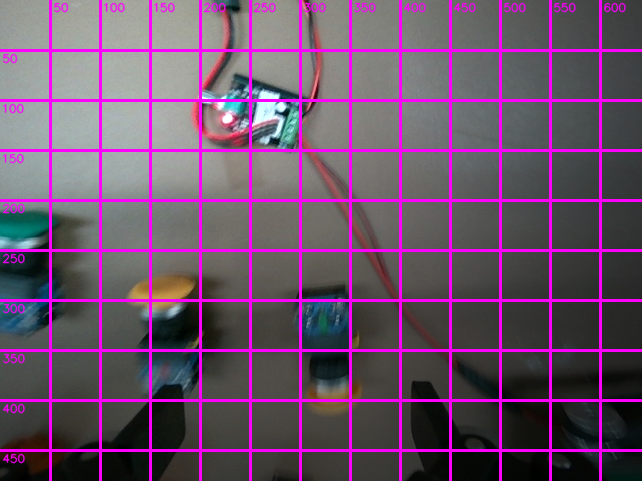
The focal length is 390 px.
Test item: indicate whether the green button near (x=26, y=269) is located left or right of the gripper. left
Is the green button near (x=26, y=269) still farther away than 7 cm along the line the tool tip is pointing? Yes
